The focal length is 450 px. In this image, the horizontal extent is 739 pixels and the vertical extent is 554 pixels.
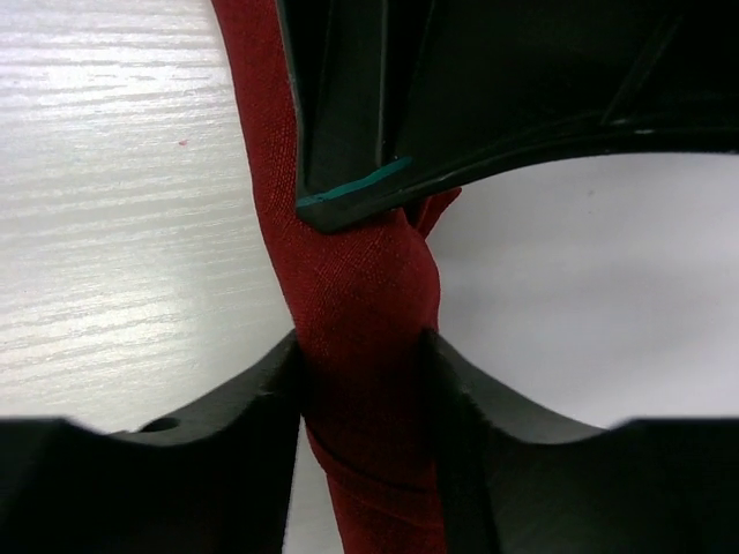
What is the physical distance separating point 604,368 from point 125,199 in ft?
0.658

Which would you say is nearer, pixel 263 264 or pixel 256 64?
pixel 256 64

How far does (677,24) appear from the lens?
0.057 m

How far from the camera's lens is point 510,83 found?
0.243ft

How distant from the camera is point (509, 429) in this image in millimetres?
73

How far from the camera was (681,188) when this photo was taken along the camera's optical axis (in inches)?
7.75

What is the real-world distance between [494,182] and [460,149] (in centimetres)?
9.3

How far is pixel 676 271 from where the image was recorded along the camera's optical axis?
201mm

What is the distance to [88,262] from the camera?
0.141 metres

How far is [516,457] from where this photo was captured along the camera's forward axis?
0.059 meters

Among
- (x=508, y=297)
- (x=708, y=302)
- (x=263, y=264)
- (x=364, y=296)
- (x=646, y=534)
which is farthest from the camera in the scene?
(x=708, y=302)

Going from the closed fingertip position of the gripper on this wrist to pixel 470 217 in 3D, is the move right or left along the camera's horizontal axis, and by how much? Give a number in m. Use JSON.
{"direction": "right", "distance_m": 0.041}

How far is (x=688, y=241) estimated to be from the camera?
20.1cm

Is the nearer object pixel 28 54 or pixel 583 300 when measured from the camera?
pixel 28 54

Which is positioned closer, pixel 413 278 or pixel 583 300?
pixel 413 278

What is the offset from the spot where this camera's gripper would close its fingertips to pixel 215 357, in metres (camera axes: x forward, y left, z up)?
(0.006, 0.050, -0.006)

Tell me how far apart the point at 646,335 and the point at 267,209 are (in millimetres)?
175

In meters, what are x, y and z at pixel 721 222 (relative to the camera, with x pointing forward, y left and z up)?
(0.205, -0.162, 0.026)

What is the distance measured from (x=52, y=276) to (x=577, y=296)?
0.194m

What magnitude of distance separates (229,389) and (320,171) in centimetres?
5.6

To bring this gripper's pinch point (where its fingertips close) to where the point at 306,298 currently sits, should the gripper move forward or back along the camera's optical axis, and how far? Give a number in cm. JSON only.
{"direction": "back", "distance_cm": 2.1}

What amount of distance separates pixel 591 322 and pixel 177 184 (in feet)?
0.565

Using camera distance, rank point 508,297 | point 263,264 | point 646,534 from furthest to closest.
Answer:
1. point 508,297
2. point 263,264
3. point 646,534

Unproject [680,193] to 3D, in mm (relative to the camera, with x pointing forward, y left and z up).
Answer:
(197, -138, 37)

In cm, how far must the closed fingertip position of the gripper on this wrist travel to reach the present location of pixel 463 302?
4.9

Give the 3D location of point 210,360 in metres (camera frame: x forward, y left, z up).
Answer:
(0.154, 0.054, -0.028)

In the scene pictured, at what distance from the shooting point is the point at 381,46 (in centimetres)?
8.3
